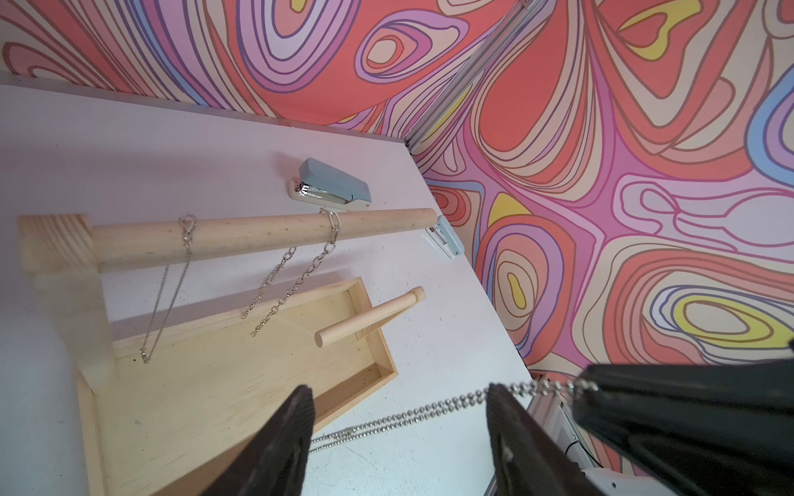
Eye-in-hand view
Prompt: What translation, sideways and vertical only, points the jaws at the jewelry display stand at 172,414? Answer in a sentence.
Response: Shift 0.217 m left and 0.169 m down.

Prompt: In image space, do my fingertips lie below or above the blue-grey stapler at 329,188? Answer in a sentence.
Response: In the picture, the fingertips are below the blue-grey stapler at 329,188.

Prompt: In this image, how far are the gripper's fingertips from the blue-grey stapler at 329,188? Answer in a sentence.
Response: I estimate 0.428 m.

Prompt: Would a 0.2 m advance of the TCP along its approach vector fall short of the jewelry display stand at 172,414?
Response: No

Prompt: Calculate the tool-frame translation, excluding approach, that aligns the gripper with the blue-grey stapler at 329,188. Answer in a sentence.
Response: You'd move 0.119 m left and 0.049 m down.

